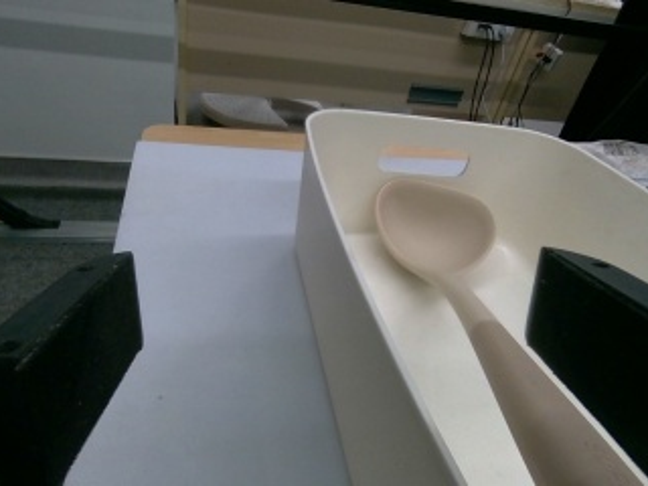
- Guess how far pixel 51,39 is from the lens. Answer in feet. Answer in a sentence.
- Looking through the camera, pixel 51,39 is about 3.7 feet away.
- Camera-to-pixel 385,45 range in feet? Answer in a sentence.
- The distance from the camera to pixel 385,45 is 4.7 feet.
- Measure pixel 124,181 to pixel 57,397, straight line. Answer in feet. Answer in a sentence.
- distance from pixel 124,181 to pixel 57,397 is roughly 5.0 feet
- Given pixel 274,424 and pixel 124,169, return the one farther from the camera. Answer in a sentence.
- From the camera's viewpoint, the farther of pixel 274,424 and pixel 124,169 is pixel 124,169.
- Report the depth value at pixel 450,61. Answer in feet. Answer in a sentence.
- From the viewpoint of this photo, pixel 450,61 is 5.0 feet away.
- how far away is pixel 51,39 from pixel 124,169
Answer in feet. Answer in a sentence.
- The vector from pixel 124,169 to pixel 51,39 has a length of 1.4 feet.
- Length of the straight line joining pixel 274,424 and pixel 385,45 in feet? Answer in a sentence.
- Between pixel 274,424 and pixel 385,45, the distance is 4.7 feet.
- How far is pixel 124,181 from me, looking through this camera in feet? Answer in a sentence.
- From where the picture was taken, pixel 124,181 is about 4.6 feet away.
